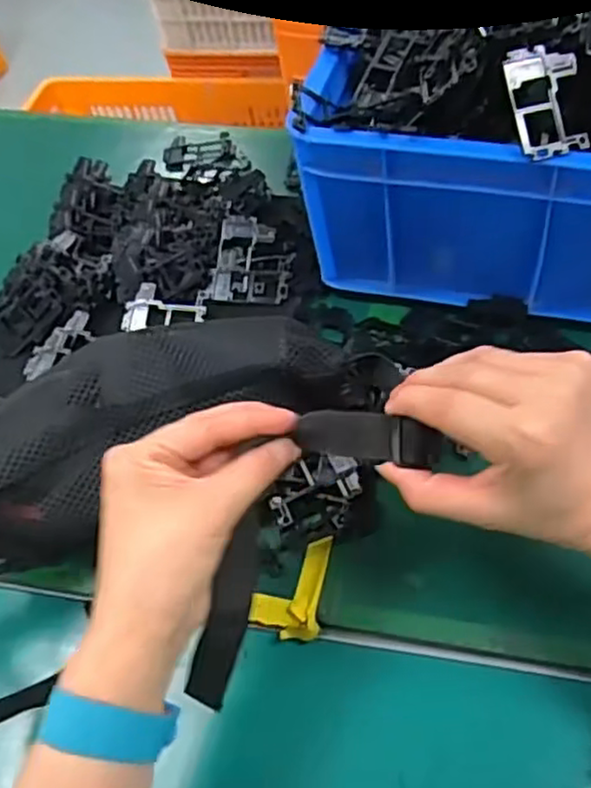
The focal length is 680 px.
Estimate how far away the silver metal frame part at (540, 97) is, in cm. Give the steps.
Edge pixels: (534, 46), (553, 157)
Physical size: about 6.9 cm
Size in the image = sqrt((553 - 534)^2 + (157 - 46)^2) = 113 px
Distance from the camera = focal length * physical size / size in the image = 680 * 6.9 / 113 = 41.5 cm
